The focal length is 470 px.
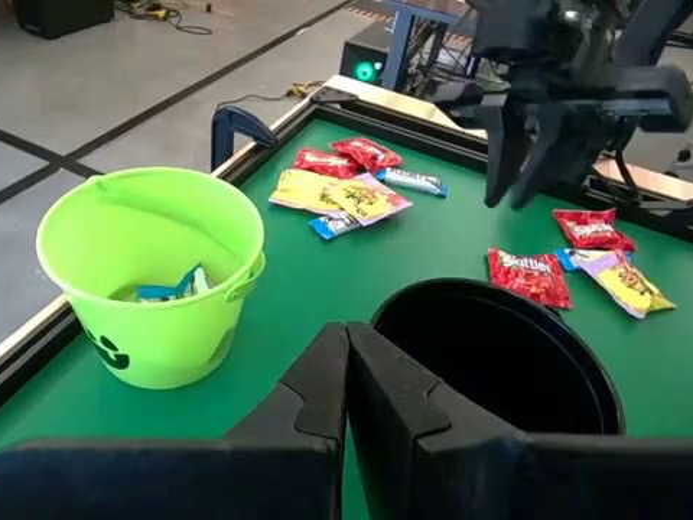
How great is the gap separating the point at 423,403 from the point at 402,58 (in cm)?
179.8

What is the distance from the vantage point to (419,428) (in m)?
0.061

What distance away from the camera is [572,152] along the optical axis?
0.363 m

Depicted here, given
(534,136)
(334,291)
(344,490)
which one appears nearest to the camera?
(344,490)

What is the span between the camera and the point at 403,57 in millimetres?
1710

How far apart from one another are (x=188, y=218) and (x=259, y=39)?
11.255 ft

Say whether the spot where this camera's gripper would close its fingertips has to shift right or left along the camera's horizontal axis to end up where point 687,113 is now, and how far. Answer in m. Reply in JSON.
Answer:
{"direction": "right", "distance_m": 0.212}

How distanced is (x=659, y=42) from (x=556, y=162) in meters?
0.309

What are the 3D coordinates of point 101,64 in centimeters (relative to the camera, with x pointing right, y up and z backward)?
(-147.3, 117.9, -268.7)

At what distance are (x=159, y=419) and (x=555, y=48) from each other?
1.243 ft

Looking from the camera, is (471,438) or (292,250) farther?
(292,250)

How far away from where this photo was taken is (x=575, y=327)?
0.476 m

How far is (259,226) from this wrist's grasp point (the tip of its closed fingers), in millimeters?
229

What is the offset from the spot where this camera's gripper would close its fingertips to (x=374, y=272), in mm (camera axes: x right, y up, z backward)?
(27, 7, -374)

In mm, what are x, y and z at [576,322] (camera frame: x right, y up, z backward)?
(226, -62, -480)

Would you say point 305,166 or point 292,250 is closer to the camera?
point 292,250

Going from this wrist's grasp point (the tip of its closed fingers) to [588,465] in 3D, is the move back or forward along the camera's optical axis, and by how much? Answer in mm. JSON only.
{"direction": "back", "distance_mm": 73}

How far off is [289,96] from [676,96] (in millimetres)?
2683

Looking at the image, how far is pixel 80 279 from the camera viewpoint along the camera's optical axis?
0.332 metres

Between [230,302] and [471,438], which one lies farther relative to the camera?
[230,302]

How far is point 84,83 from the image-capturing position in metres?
2.487

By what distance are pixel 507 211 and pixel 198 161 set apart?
5.858 ft

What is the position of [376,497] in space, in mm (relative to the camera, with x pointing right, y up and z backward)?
(5, -40, -79)

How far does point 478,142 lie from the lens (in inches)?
27.79

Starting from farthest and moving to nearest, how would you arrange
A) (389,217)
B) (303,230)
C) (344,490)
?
(389,217) → (303,230) → (344,490)

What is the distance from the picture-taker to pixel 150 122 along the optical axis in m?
2.298

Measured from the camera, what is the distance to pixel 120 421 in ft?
1.047
